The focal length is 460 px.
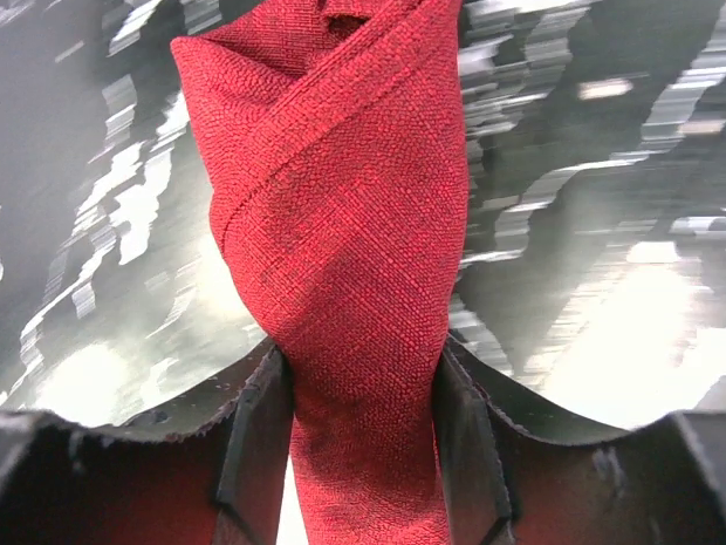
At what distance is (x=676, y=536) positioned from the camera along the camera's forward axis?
3.6 centimetres

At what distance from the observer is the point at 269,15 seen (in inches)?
4.75

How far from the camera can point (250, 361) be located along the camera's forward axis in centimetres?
11.1

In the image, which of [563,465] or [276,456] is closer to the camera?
[563,465]

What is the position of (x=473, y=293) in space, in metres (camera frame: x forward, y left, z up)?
(0.145, -0.035, -0.007)

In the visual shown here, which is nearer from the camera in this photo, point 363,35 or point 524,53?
point 363,35

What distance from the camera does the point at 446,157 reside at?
10.8 centimetres

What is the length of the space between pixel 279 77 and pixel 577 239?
0.094 meters

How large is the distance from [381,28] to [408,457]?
103 millimetres

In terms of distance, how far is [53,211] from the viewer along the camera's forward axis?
0.543 feet

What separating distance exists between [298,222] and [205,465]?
0.188 ft

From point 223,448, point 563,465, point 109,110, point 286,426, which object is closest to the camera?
point 563,465

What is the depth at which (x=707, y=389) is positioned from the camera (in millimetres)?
139

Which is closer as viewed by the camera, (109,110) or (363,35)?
(363,35)

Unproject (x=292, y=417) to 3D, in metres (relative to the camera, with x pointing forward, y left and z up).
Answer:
(0.127, 0.020, -0.040)

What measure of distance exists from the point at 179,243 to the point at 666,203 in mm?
153

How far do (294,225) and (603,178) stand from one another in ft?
0.291

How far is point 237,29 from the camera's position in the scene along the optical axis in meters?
0.122

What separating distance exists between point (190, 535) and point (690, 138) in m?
0.147

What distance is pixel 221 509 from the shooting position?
7.0 centimetres

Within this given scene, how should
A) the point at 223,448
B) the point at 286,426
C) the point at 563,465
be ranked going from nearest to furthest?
1. the point at 563,465
2. the point at 223,448
3. the point at 286,426

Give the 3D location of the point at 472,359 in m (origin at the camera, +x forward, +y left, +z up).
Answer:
(0.111, -0.027, -0.021)

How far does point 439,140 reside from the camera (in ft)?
0.345
